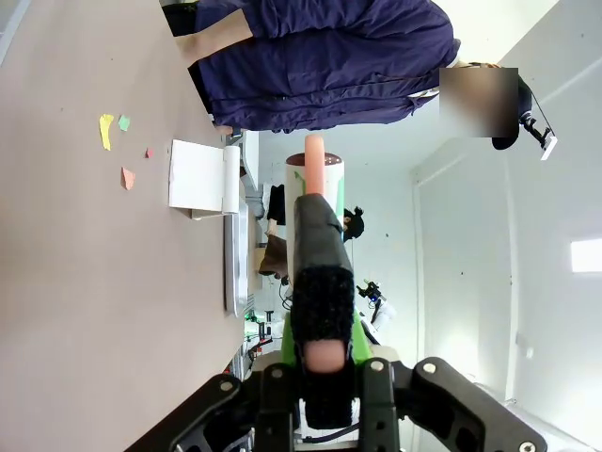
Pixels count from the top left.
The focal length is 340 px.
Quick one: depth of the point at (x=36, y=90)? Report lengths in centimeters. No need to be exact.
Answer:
roughly 16 cm
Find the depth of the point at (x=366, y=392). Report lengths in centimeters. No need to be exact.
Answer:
roughly 9 cm
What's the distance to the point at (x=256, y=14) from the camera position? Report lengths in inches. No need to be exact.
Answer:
roughly 22 in
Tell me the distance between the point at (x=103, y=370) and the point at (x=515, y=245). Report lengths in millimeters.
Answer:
roughly 2933 mm
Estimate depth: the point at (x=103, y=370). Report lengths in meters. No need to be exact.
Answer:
roughly 0.26 m
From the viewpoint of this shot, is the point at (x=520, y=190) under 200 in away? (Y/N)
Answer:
Y
